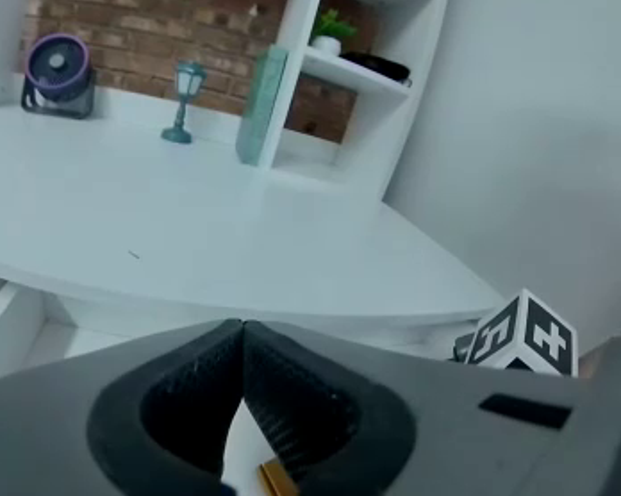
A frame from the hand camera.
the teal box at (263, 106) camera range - 47 cm
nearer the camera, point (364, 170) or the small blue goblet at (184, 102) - the small blue goblet at (184, 102)
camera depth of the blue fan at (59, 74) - 33 cm
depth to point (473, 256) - 63 cm
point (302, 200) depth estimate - 44 cm
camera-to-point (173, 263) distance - 20 cm
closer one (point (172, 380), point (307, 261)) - point (172, 380)
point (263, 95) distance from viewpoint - 46 cm
